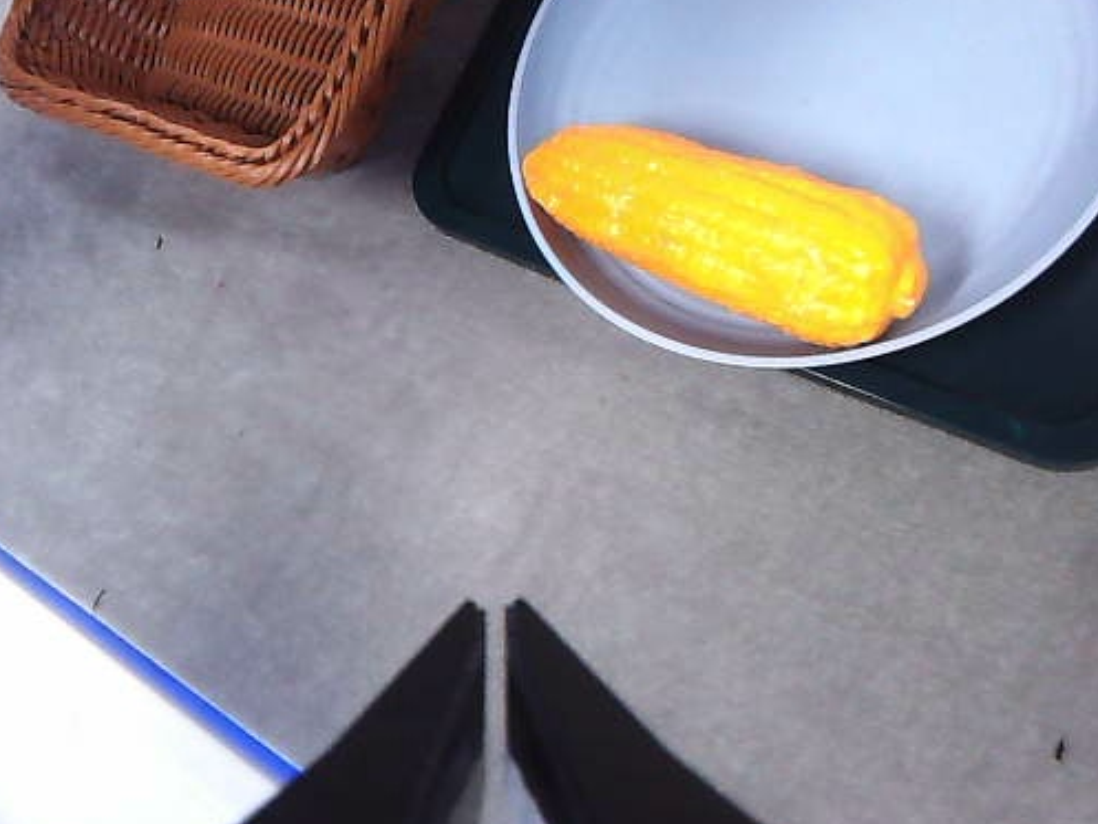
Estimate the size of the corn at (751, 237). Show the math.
Physical span ~ 13.4 cm
Opposite edges: (524, 161), (922, 294)
Span in pixels = sqrt((922 - 524)**2 + (294 - 161)**2) = 420 px
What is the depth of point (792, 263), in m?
0.282
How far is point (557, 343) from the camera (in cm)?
36.0
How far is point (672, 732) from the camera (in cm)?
31.1
